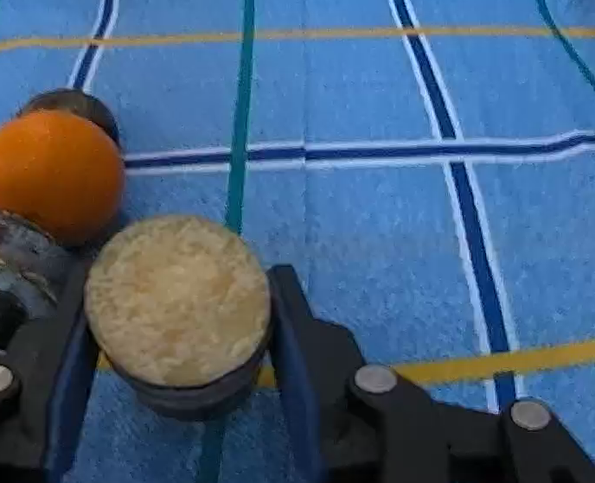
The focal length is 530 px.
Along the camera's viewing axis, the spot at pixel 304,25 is 23.5 centimeters out.
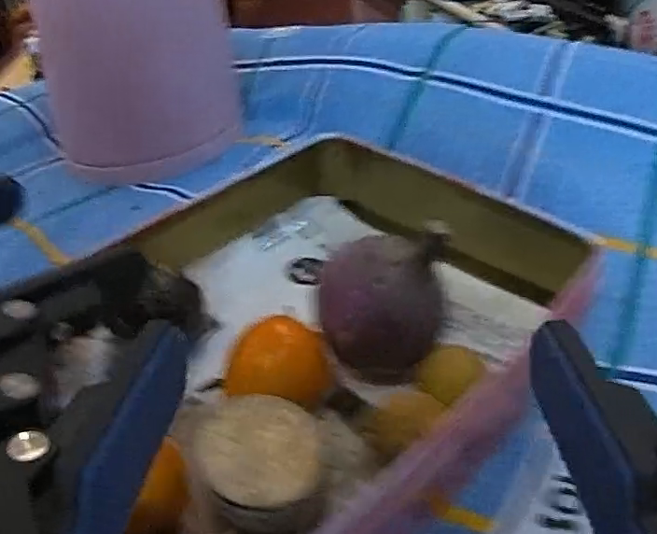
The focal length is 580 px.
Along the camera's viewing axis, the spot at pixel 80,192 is 34.6 centimeters out.
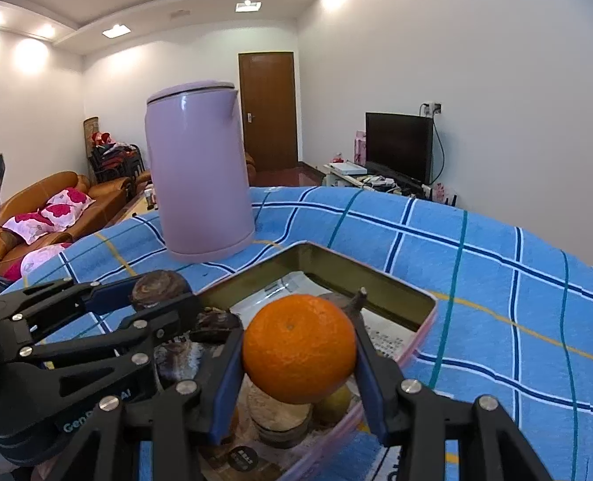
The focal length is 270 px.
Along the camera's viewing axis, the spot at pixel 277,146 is 432.8 centimeters out.
